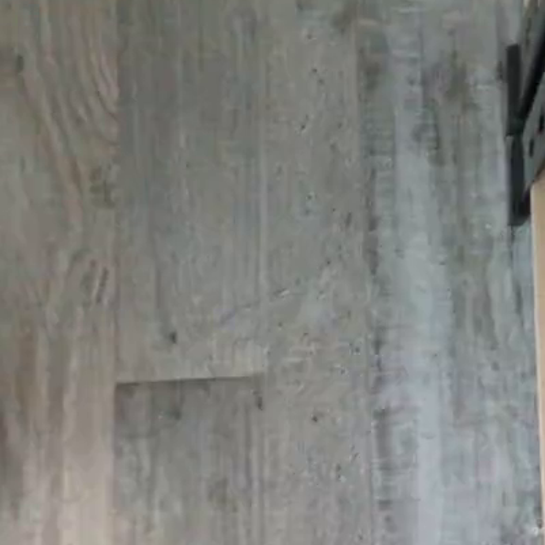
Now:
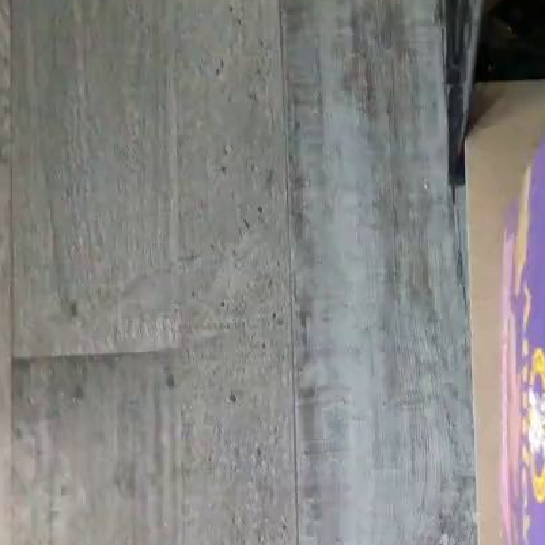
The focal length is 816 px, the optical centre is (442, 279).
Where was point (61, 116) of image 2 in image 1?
[164, 164]
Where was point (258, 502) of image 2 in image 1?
[338, 514]
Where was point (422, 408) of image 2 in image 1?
[485, 428]
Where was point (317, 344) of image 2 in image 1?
[390, 369]
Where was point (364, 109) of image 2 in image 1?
[432, 158]
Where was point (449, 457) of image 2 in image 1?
[510, 473]
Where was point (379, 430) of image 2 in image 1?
[447, 448]
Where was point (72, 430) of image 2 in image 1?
[170, 446]
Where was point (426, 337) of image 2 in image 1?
[488, 363]
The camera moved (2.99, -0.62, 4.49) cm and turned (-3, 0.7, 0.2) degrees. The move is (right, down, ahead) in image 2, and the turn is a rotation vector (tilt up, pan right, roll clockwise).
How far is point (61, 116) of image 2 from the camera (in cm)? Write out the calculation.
Same point in image 1: (164, 164)
Lens distortion: small
With the camera's turn undone = (164, 164) rotated by (3, -0.7, -0.2) degrees = (150, 120)
Disparity in x = 150 - 61 = 89 px
Pixels from centre = 150 - 442 = -292 px
Depth = (focal length * move right - pixels from centre * move ahead) / disparity = (816 * 2.99 - (-292) * 4.49) / 89 = (2439.84 - (-1311.08)) / 89 = 3750.92 / 89 = 42.1 cm
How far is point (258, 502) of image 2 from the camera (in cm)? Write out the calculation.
Same point in image 1: (338, 514)
Lens distortion: small
With the camera's turn undone = (338, 514) rotated by (3, -0.7, -0.2) degrees = (330, 469)
Disparity in x = 330 - 258 = 72 px
Pixels from centre = 330 - 442 = -112 px
Depth = (focal length * move right - pixels from centre * move ahead) / disparity = (816 * 2.99 - (-112) * 4.49) / 72 = (2439.84 - (-502.88)) / 72 = 2942.72 / 72 = 40.9 cm
